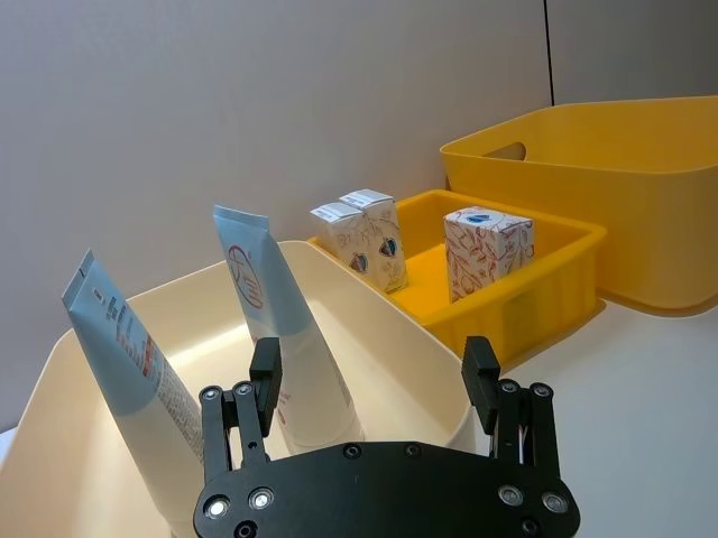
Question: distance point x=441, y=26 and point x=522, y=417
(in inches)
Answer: Approx. 18.3 in.

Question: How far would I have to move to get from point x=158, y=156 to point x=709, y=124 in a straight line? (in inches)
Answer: Approx. 20.9 in.

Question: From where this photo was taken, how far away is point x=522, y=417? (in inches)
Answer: Approx. 5.8 in.

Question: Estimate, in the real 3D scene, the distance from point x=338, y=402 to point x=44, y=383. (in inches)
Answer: Approx. 9.4 in.

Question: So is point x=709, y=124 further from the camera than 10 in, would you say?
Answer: Yes.

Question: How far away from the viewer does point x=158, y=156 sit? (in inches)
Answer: Approx. 16.3 in.

